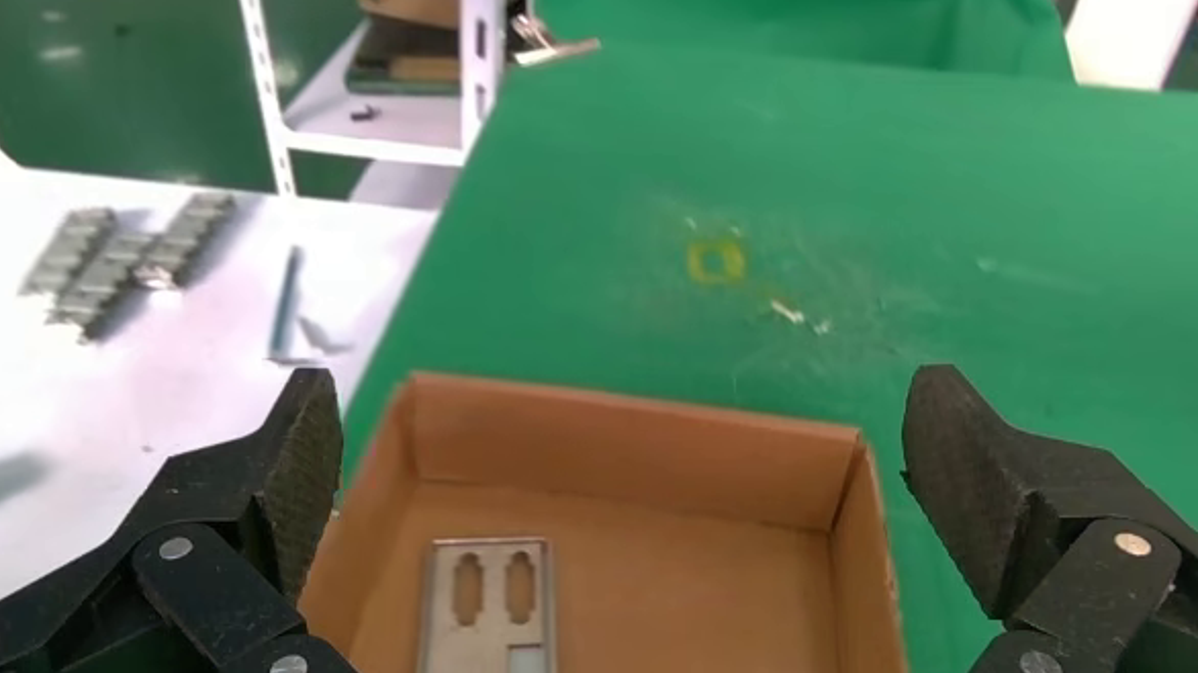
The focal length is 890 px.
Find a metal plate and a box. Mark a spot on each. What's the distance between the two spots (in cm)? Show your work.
Metal plate: at (487, 657), depth ≈ 30.6 cm
Box: at (704, 510), depth ≈ 35.5 cm
Gap across the image ≈ 9.2 cm
Depth gap = 35.5 - 30.6 = 4.9 cm
Total distance = sqrt(gap across the image^2 + depth gap^2) = sqrt(9.2^2 + 4.9^2) = 10.4 cm
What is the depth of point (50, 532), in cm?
48.5
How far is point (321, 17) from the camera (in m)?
2.71
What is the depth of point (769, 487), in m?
0.34
